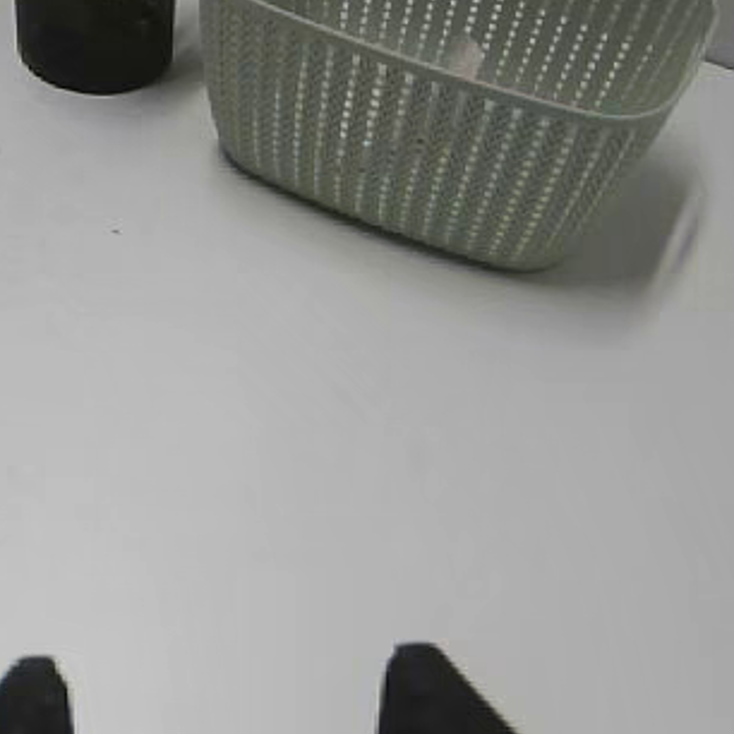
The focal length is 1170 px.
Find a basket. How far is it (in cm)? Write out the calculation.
Location: (454, 87)
Endpoints: (214, 119), (665, 119)
Span in pixels = 665 - 214 = 451 px
True span ~ 18.8 cm
Depth = focal length * true span / span in pixels = 1170 * 18.8 / 451 = 48.8 cm
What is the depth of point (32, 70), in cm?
57.5
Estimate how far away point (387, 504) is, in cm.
42.7
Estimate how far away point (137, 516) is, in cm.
41.5
